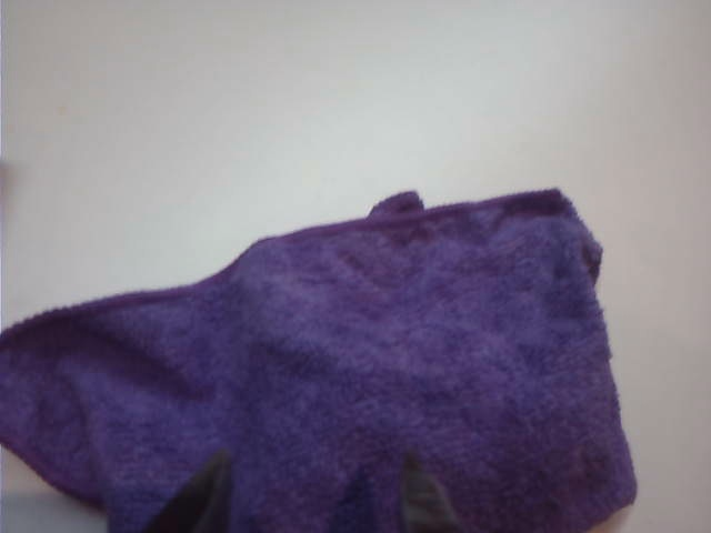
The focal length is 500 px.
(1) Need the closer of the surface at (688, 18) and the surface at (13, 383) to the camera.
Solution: The surface at (13, 383).
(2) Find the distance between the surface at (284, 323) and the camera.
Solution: Around 0.160 m.
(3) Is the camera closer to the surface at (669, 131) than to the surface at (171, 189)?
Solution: No.
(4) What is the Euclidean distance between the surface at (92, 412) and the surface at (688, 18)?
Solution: Around 0.451 m.
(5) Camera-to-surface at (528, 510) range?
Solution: Around 0.145 m.
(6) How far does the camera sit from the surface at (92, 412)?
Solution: Around 0.154 m.
